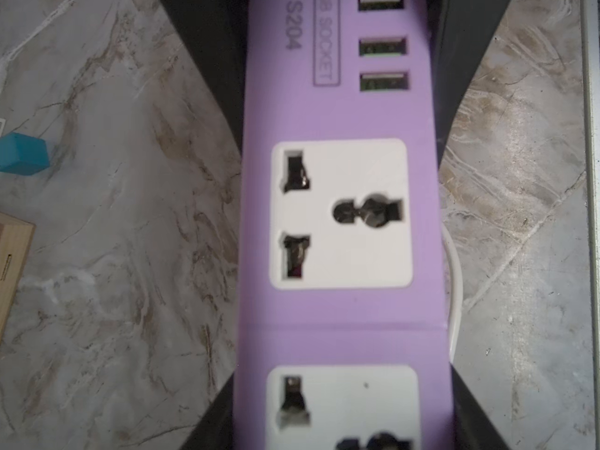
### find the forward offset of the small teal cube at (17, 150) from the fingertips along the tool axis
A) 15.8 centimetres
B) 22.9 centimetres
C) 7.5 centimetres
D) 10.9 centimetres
B) 22.9 centimetres

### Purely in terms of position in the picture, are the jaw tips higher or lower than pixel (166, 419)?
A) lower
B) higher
B) higher

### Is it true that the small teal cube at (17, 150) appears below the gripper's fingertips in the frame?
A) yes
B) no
B) no

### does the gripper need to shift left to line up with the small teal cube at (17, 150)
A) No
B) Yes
B) Yes

